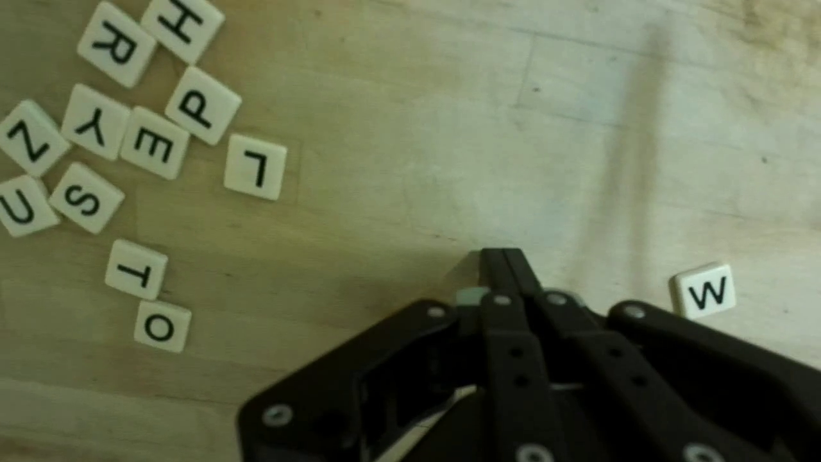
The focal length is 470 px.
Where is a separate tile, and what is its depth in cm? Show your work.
Position in the image: (203, 104)
Endpoints: (187, 129), (217, 81)
Apparent size = √((217 − 187)² + (129 − 81)²) = 57 px
Physical size ≈ 1.9 cm
Depth = focal length × physical size ÷ apparent size = 470 × 1.9 ÷ 57 = 15.7 cm
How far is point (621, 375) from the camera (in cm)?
9.0
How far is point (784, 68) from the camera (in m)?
0.153
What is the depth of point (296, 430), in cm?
8.3
